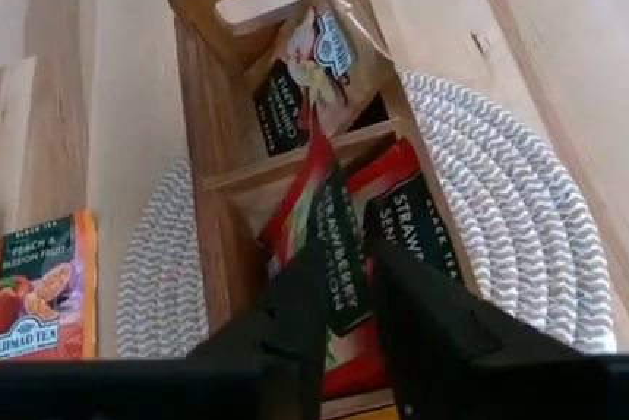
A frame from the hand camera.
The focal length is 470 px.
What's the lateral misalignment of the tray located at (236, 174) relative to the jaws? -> left: 3.7 cm
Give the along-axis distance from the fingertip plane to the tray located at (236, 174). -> 5.7 cm
